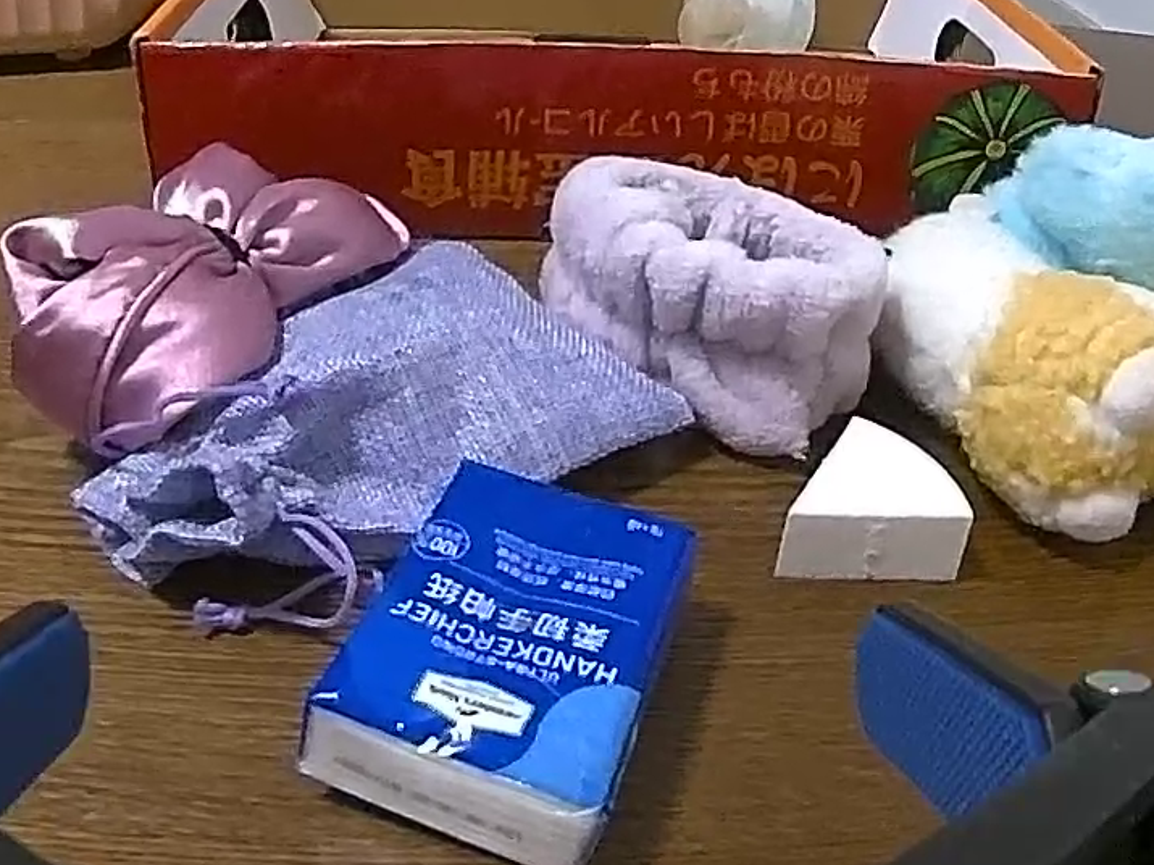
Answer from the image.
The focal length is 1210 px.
Which of the white wedge sponge near 872,513 or the blue handkerchief pack near 509,659 has the larger y coordinate if y increases downward in the image? Format: JSON
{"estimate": "the blue handkerchief pack"}
With x increasing toward the image's left edge, which of the white wedge sponge near 872,513 or the lilac drawstring pouch near 388,401 has the smaller x? Format: JSON
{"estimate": "the white wedge sponge"}
Which of the blue handkerchief pack near 509,659 or the lilac drawstring pouch near 388,401 would a wiper moving downward from the image's top border reach sooner? Format: JSON
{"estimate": "the lilac drawstring pouch"}
Which direction, left or right from the camera's perspective, does the pink satin bow near 194,288 travel if someone pushes it directly toward the lilac drawstring pouch near 388,401? Format: JSON
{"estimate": "right"}
Should the camera pan left to bring the white wedge sponge near 872,513 to the centre of the shot? Format: JSON
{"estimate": "no"}
